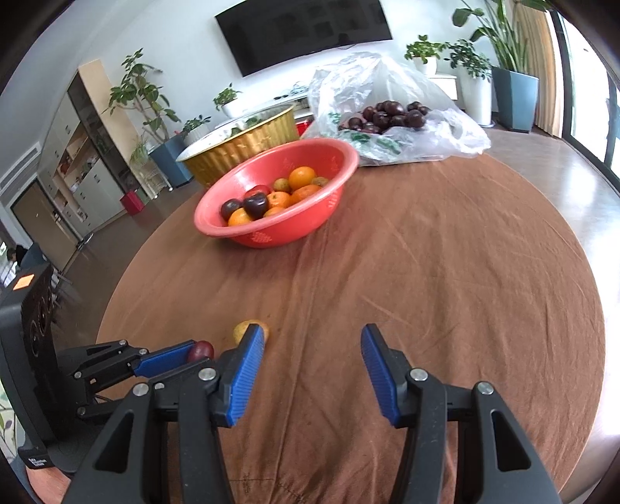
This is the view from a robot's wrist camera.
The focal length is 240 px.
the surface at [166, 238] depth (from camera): 15 inches.
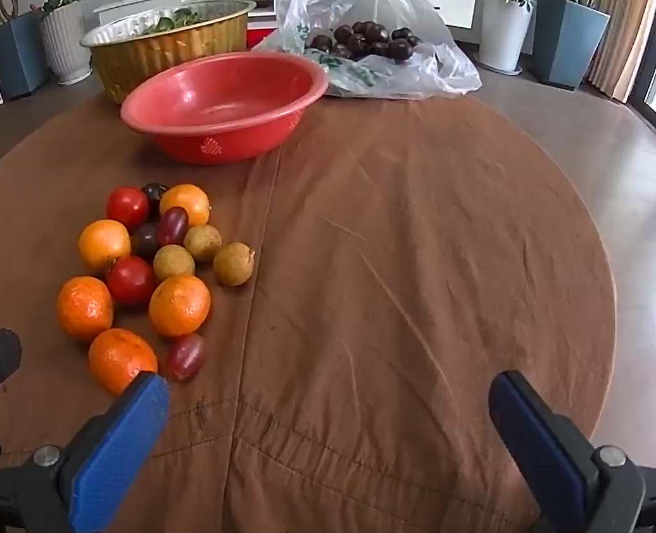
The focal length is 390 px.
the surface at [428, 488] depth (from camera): 6 inches.
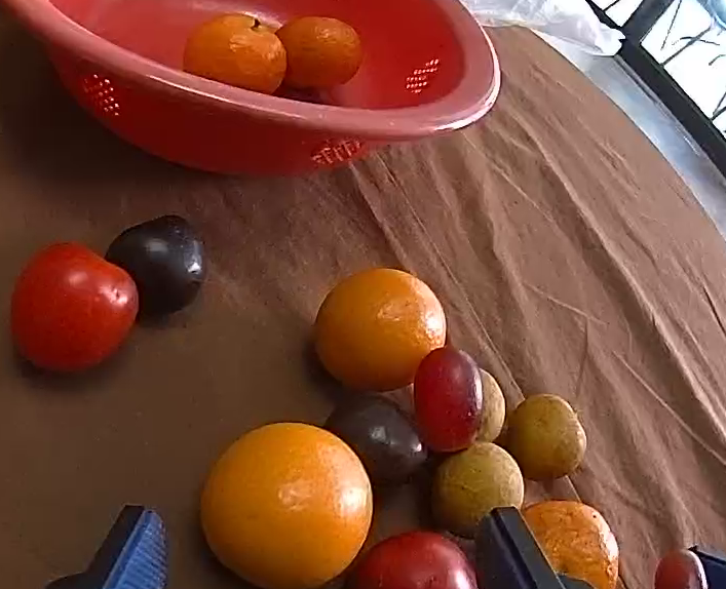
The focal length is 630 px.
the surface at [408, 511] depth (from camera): 7 inches.
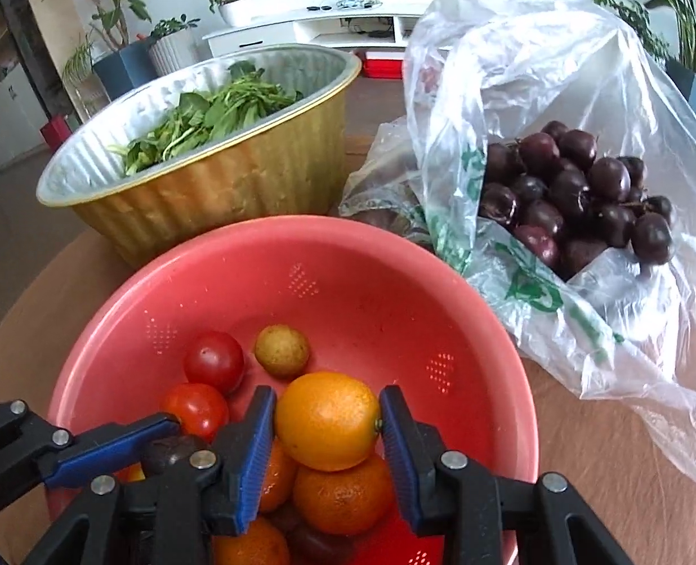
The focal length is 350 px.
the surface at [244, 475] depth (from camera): 3 inches.
